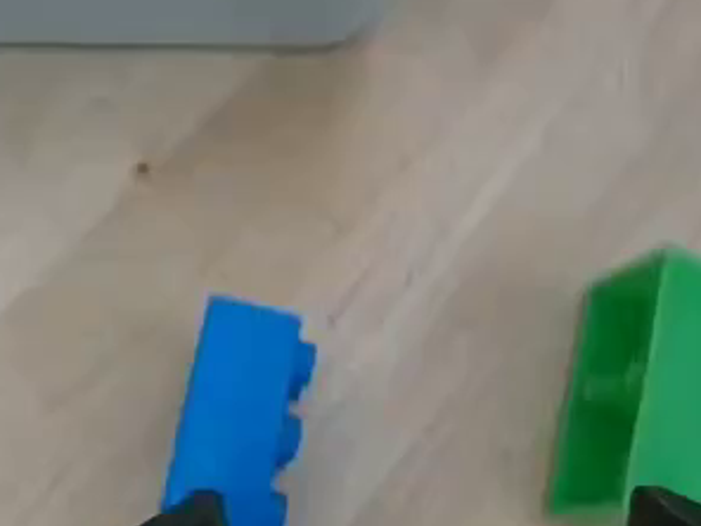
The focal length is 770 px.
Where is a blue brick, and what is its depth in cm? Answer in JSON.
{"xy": [254, 358], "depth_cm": 15.2}
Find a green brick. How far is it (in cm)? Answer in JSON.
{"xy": [673, 356], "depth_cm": 17.0}
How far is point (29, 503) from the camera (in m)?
0.169
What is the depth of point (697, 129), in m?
0.226
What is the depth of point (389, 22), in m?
0.213
